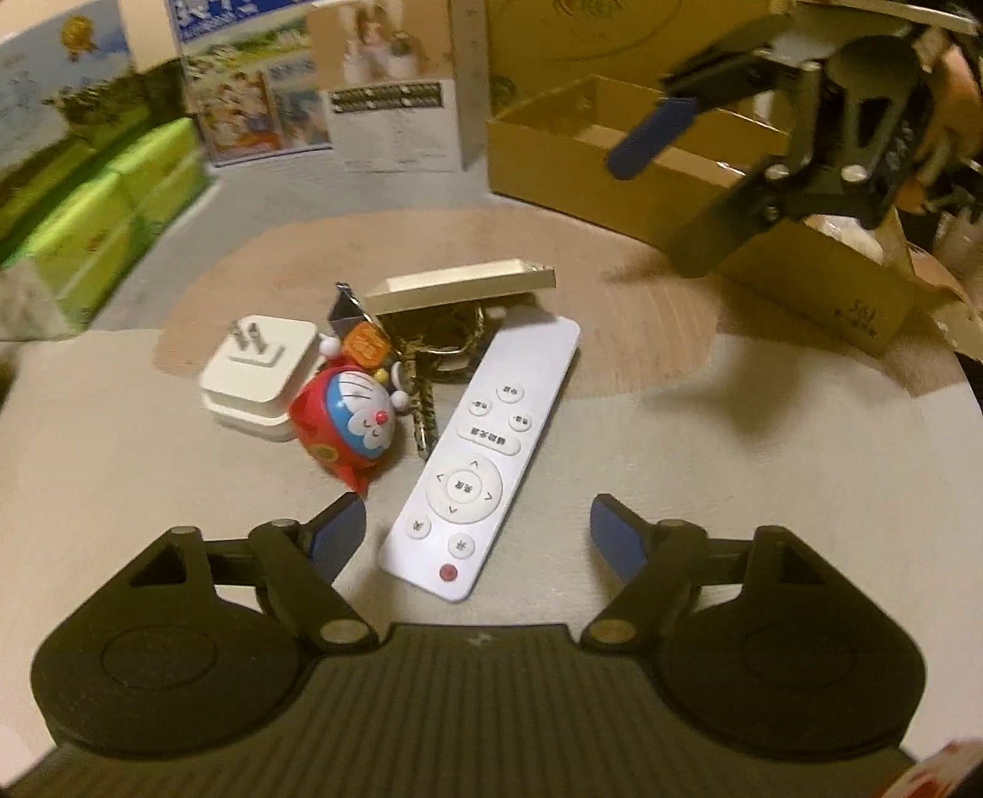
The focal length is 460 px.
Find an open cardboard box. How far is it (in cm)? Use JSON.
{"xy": [707, 184], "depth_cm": 24.0}
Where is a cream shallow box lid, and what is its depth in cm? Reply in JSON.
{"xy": [460, 285], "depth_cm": 20.3}
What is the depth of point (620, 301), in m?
0.268
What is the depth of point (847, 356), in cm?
23.2
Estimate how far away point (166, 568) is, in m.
0.072
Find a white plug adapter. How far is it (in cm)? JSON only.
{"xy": [260, 374], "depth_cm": 20.6}
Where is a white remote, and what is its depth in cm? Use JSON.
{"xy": [482, 455], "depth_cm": 18.8}
